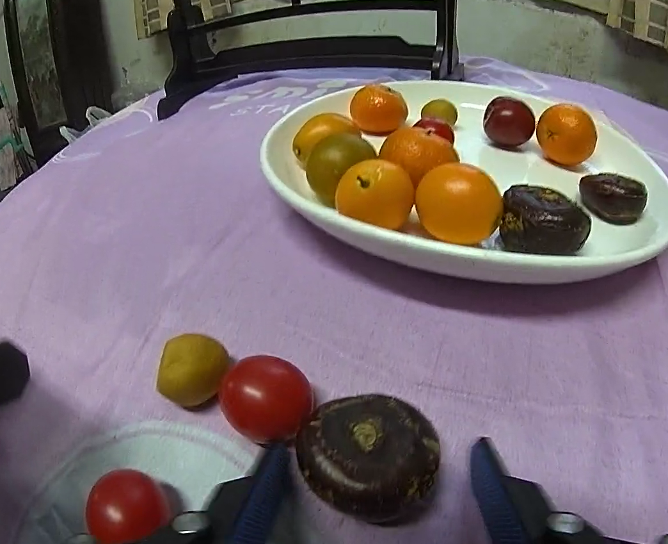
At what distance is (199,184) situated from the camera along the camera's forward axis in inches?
10.61

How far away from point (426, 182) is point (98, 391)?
17.2 centimetres

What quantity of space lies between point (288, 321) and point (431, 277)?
0.218ft

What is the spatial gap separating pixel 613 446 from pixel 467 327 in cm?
7.5

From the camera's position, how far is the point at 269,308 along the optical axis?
0.170 metres

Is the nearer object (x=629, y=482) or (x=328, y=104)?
(x=629, y=482)

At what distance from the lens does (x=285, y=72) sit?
464 millimetres

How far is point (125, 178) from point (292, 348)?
0.259m

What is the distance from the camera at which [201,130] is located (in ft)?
1.173

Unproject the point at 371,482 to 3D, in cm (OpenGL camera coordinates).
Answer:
(0.9, -5.4, -9.2)

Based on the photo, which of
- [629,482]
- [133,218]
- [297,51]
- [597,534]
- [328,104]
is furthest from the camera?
[297,51]

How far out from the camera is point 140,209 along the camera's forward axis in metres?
0.259

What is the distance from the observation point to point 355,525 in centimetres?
9.9

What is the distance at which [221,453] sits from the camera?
0.122 meters

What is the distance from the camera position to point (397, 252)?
14.9cm

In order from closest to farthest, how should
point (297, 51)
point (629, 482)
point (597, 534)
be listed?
point (597, 534) → point (629, 482) → point (297, 51)

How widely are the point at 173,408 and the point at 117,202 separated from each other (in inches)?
8.16

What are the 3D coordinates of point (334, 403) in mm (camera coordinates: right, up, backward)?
(0, -40, -116)

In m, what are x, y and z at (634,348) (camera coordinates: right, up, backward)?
(0.128, -0.027, -0.131)

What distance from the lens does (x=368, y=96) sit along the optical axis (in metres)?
0.277

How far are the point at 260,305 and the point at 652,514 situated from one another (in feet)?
0.582

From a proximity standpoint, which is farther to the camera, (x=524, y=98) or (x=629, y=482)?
(x=524, y=98)
